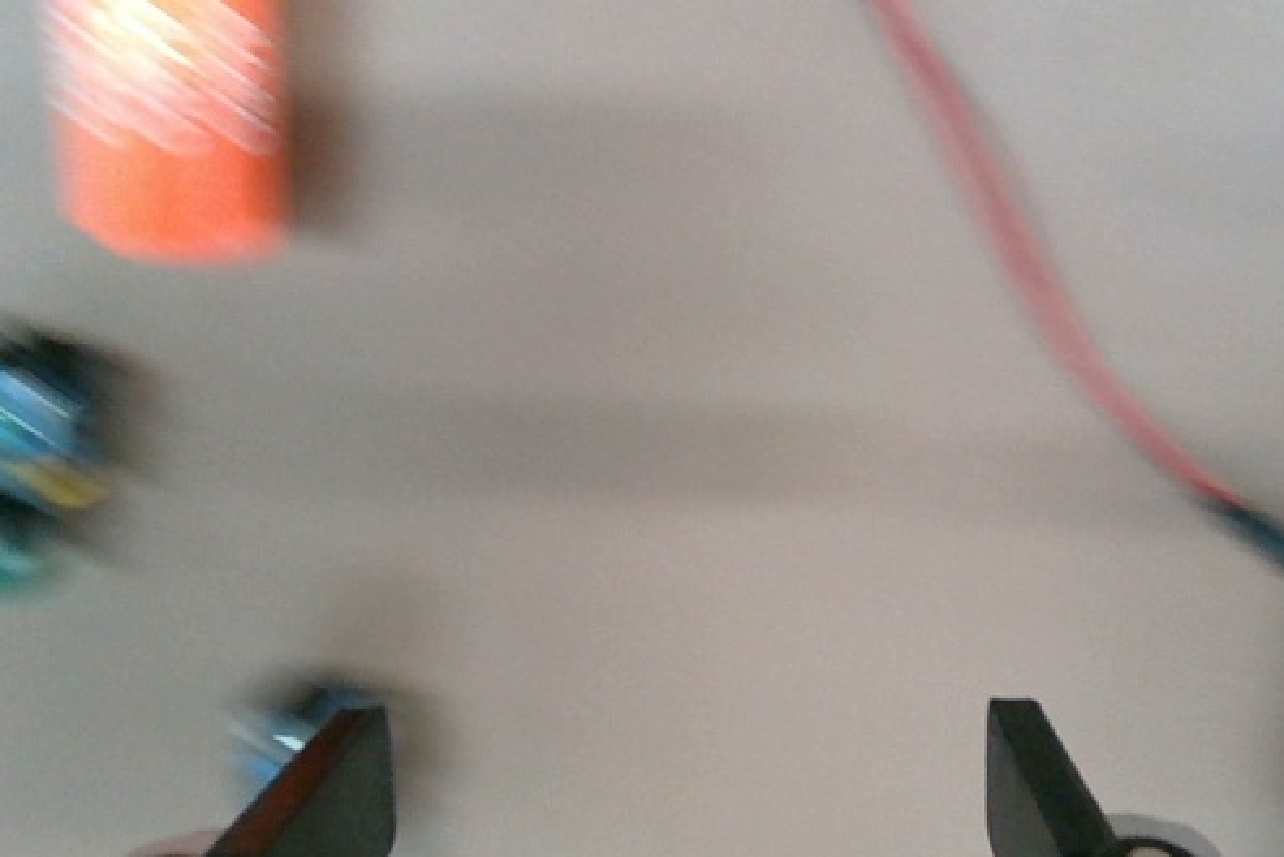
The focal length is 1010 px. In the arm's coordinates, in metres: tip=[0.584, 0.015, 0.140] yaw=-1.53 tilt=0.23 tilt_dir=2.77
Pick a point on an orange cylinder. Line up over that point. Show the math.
Orange cylinder: at (162, 9)
Where the gripper would land: (768, 404)
Offset right in the picture: about -0.144 m
Offset up in the picture: about 0.117 m
Picture right, in the arm's axes = (cos(yaw), sin(yaw)) = (cos(-1.53), sin(-1.53)) = (0.041, -0.999)
Picture up, in the arm's axes = (-sin(yaw), cos(yaw)) = (0.999, 0.041)
Move = offset right * picture right + offset up * picture up = -0.144 * (0.041, -0.999) + 0.117 * (0.999, 0.041) = (0.111, 0.149) m
Target = tip + move = (0.584, 0.015) + (0.111, 0.149) = (0.695, 0.164) m
Distance to move = sqrt(0.111^2 + 0.149^2) = 0.186 m
Already lined up (within 0.02 m)? 0.186 >= 0.02, so no
